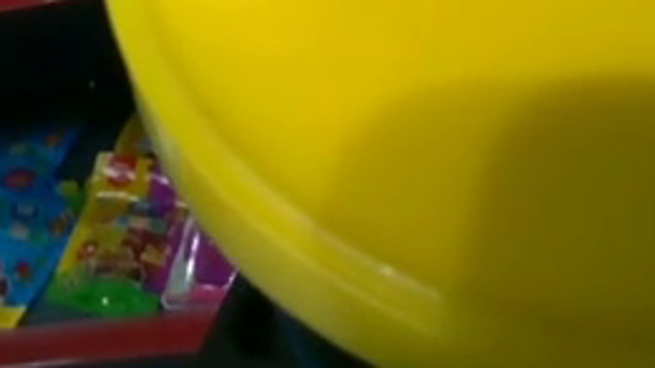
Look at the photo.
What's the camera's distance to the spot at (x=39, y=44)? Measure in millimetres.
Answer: approximately 896 mm
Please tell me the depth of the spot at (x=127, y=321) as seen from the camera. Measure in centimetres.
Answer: approximately 75.5 cm
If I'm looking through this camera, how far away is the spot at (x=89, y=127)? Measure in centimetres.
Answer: approximately 90.2 cm
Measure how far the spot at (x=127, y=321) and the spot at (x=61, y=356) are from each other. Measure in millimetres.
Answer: approximately 82 mm
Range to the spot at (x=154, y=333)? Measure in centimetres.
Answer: approximately 75.8 cm
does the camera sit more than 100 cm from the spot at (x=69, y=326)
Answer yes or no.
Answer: no
